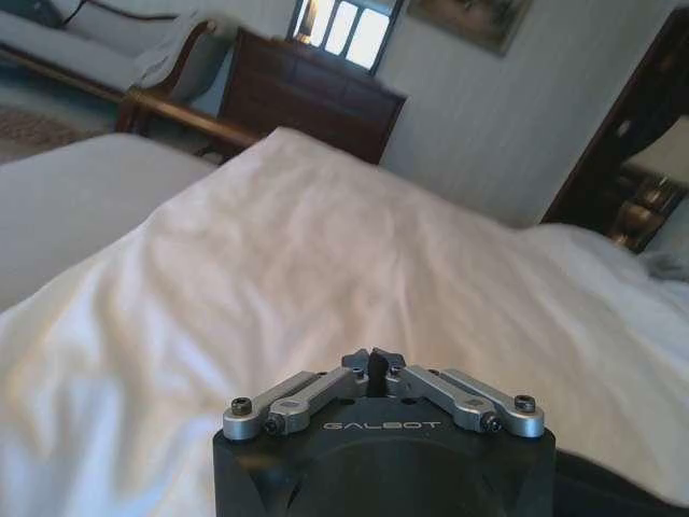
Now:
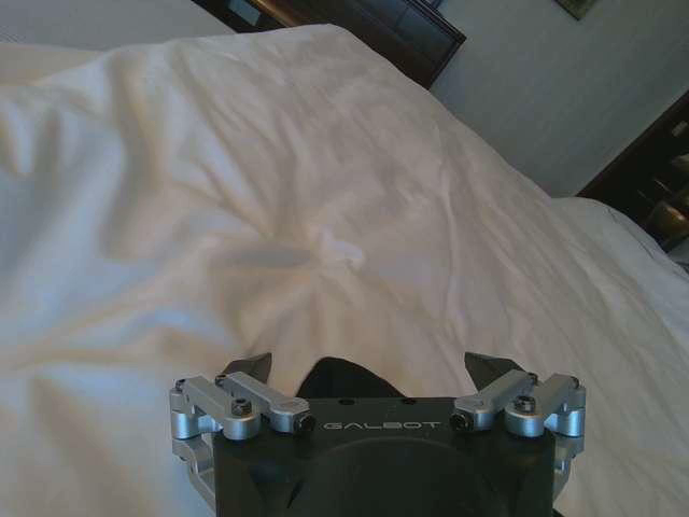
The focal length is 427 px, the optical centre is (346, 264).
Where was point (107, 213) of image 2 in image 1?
[115, 454]
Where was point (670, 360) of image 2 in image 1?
[643, 388]
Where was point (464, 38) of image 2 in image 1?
[405, 99]
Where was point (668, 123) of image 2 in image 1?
[611, 126]
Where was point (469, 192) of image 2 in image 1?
[427, 275]
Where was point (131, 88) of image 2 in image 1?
[115, 316]
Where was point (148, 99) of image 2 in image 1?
[129, 321]
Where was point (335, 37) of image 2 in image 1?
[283, 148]
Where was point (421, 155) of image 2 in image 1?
[376, 256]
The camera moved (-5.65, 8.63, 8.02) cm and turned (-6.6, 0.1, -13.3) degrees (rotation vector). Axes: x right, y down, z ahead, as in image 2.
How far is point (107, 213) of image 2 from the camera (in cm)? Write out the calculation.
Same point in image 1: (115, 454)
Lens distortion: small
Corrected for the turn = (115, 454) rotated by (6.6, -0.1, 13.3) degrees = (92, 343)
Shift in y = 343 - 213 = 130 px
Pixels from centre = 343 - 264 = 79 px
Depth = (focal length * move down - pixels from centre * move ahead) / shift = (427 * 8.63 - 79 * 8.02) / 130 = (3685.01 - 633.58) / 130 = 3051.43 / 130 = 23.5 cm
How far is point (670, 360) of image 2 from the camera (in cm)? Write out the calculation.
Same point in image 1: (643, 388)
Lens distortion: small
Corrected for the turn = (643, 388) rotated by (6.6, -0.1, 13.3) degrees = (602, 398)
Shift in x = 602 - 670 = -68 px
Pixels from centre = 602 - 346 = 256 px
Depth = (focal length * move right - pixels from centre * move ahead) / shift = (427 * (-5.65) - 256 * 8.02) / (-68) = (-2412.55 - 2053.12) / (-68) = -4465.67 / (-68) = 65.7 cm
